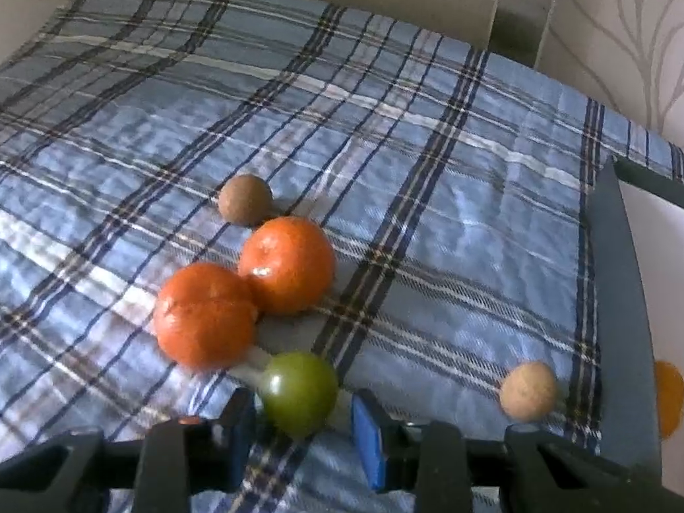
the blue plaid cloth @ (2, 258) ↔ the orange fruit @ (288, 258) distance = 15.0 cm.
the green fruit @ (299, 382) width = 2.6 cm.
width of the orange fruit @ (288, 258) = 3.5 cm.
